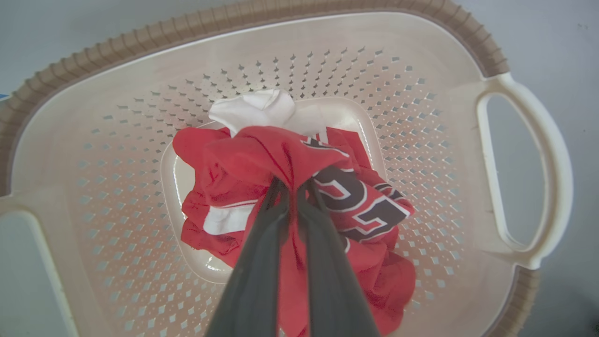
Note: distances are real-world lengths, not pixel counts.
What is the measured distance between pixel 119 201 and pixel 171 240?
0.243ft

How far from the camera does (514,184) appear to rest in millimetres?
295

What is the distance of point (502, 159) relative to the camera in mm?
294

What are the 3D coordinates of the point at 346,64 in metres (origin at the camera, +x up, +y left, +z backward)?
(0.079, -0.040, -0.186)

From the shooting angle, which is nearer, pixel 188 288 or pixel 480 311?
pixel 480 311

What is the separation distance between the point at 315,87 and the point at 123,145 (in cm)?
16.7

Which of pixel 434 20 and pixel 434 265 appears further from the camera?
pixel 434 265

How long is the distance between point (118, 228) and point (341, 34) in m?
0.219

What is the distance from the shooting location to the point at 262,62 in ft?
0.532

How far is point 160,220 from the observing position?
226 millimetres

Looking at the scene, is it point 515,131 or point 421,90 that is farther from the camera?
point 515,131

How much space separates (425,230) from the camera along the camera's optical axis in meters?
0.240

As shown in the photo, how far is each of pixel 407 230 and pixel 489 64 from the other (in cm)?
18.4

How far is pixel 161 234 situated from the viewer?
223 millimetres

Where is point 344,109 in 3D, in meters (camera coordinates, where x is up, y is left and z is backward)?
(0.062, -0.054, -0.267)

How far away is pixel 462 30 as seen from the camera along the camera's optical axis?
137 millimetres

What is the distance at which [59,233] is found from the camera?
136 mm
